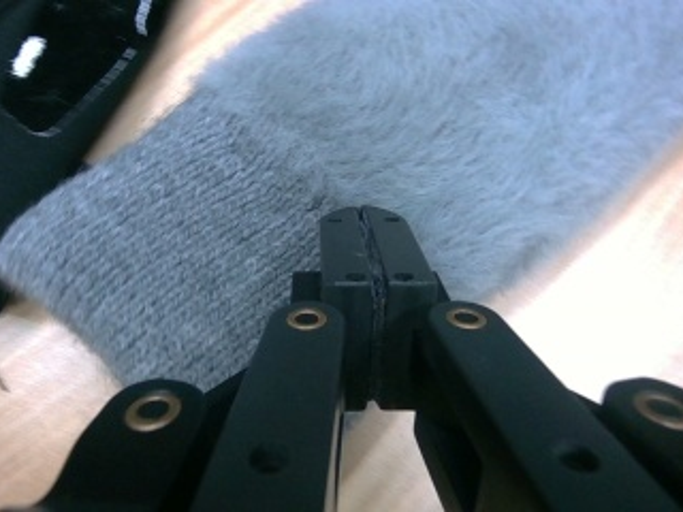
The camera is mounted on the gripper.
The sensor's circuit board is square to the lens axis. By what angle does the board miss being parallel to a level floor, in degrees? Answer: 16
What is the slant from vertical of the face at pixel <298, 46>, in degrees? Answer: 86
